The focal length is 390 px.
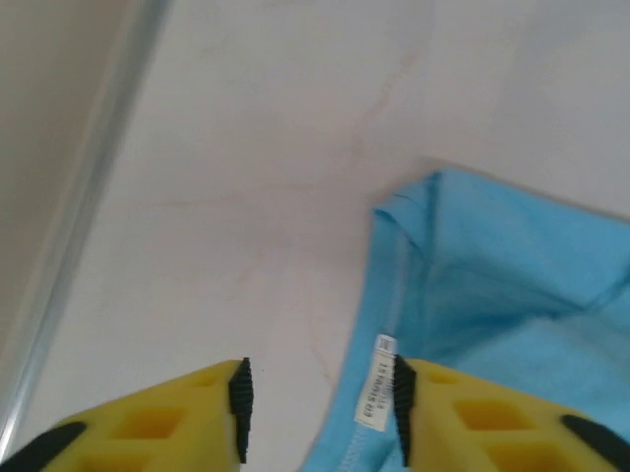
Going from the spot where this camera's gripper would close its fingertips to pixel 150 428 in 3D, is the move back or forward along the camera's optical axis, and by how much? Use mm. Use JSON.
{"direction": "back", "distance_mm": 23}

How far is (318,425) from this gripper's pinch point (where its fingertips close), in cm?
13.8

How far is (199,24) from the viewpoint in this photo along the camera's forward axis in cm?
30.8

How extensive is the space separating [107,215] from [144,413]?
0.817 ft

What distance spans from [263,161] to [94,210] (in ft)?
0.45

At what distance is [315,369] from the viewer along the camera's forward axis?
0.22 metres

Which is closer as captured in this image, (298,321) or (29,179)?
(298,321)

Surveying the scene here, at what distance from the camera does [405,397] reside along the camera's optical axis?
82 millimetres

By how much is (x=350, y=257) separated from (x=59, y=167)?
0.25m

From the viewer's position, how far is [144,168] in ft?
0.94

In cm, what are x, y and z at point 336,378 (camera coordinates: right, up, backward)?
(1.2, -8.0, -21.6)

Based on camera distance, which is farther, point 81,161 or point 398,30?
point 81,161

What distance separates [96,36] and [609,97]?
15.55 inches

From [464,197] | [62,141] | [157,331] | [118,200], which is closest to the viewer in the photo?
[464,197]

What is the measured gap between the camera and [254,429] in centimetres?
22.0

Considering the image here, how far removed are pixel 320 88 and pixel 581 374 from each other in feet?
0.74

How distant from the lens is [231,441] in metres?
0.07

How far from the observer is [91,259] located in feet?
0.91

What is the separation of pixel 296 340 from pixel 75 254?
181 millimetres

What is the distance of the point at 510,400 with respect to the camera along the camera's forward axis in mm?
68

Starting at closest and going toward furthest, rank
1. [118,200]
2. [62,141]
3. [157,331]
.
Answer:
[157,331] < [118,200] < [62,141]

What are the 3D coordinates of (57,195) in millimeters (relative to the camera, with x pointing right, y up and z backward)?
(-205, 32, -304)

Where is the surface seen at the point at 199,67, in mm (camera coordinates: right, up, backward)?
(-90, 130, -297)

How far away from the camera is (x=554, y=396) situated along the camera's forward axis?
18.7 cm

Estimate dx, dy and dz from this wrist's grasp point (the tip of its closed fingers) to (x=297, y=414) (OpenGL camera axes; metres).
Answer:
(-0.012, -0.066, -0.123)

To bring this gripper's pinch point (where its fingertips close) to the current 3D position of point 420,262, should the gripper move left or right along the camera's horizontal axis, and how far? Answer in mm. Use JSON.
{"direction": "right", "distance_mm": 58}

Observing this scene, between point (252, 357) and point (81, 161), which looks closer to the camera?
point (252, 357)
